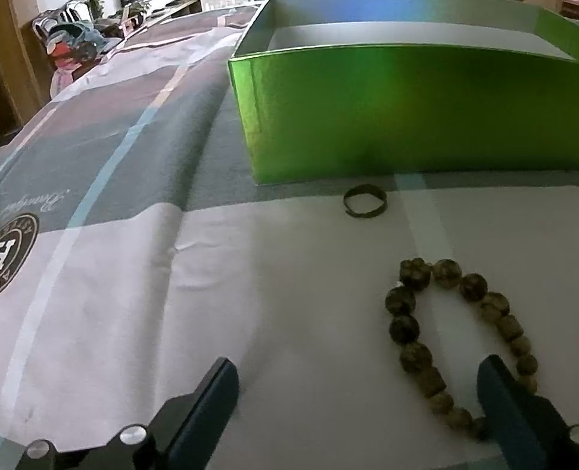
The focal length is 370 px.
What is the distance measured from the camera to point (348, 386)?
0.383 ft

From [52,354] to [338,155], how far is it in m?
0.175

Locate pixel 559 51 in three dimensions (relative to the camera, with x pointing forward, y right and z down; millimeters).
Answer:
(249, 247, -188)

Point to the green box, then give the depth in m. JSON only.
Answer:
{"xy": [439, 120], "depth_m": 0.165}

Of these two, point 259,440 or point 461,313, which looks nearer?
point 259,440

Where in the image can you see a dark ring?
[364, 201]

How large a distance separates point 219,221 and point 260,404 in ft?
0.319

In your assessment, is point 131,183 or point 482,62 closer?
point 482,62

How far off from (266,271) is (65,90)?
1.722ft

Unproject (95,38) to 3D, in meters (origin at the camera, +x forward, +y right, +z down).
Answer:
(2.391, -1.670, -1.612)

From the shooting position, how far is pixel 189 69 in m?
0.380

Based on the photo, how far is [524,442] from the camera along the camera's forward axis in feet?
0.194

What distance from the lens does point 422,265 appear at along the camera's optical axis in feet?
0.462

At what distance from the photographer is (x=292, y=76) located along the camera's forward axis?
0.153m

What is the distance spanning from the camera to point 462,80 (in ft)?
0.482

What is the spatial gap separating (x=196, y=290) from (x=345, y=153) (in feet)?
0.323

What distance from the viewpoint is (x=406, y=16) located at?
296mm

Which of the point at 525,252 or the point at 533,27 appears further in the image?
the point at 533,27

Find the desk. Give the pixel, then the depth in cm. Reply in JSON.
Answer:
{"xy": [117, 269], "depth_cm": 17.3}

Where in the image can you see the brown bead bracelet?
[451,341]

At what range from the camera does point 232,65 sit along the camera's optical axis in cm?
15.0
